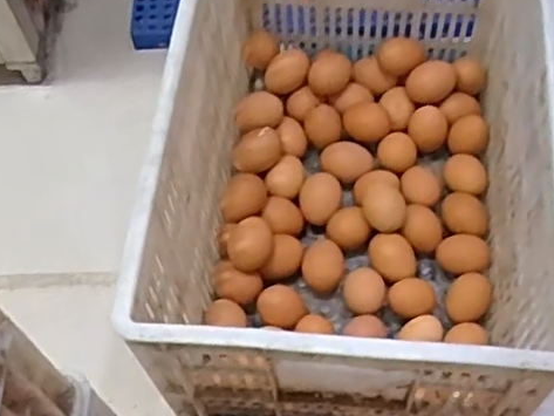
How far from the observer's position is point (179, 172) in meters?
0.602

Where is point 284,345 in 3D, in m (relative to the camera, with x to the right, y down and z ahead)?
(0.005, 0.087, 0.467)

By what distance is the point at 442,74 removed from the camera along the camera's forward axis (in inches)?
31.09

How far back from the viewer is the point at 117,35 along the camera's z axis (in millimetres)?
963

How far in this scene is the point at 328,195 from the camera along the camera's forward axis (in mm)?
750

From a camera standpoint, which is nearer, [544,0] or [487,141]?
[544,0]

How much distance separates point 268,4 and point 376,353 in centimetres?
45.5

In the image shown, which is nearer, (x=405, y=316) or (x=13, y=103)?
(x=405, y=316)

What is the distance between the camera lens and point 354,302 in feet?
2.303

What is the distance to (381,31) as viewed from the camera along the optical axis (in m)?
0.809

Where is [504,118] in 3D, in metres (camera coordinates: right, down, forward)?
(0.218, -0.085, 0.702)

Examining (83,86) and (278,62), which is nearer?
(278,62)

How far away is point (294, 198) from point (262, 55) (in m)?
0.174

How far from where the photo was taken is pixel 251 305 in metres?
0.705

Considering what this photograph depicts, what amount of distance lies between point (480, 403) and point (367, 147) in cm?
32.6

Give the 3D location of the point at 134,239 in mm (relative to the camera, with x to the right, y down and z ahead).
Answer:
(-97, 22, 513)

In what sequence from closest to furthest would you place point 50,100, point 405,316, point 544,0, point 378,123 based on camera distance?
point 544,0, point 405,316, point 378,123, point 50,100

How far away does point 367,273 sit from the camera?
2.335 ft

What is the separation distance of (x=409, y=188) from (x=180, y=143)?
26.5 cm

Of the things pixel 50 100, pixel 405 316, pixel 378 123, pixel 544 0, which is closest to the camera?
pixel 544 0

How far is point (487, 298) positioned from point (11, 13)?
1.955 feet

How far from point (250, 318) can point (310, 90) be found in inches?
10.20

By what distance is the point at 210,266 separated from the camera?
2.380 feet
